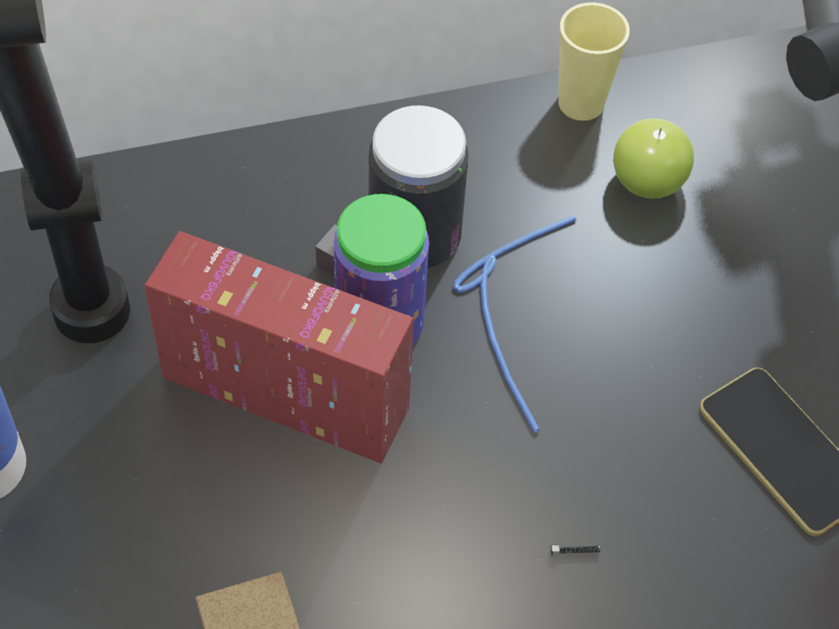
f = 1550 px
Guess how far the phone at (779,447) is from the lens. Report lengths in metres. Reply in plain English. In camera coordinates, the phone at (779,447) has a depth of 1.37 metres.
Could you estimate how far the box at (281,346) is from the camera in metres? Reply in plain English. The box at (281,346) is at a depth of 1.27 metres.
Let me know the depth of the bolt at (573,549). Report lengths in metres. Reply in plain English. The bolt at (573,549) is at a depth of 1.31 metres.
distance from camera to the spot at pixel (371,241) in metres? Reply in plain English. Along the camera's viewing axis, the spot at pixel (371,241) is 1.31 metres out.
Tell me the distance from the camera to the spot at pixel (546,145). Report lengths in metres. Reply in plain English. The camera depth at the spot at pixel (546,145) is 1.57 metres.
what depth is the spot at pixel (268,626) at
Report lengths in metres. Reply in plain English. The camera is separated from the spot at pixel (268,626) by 1.23 metres.
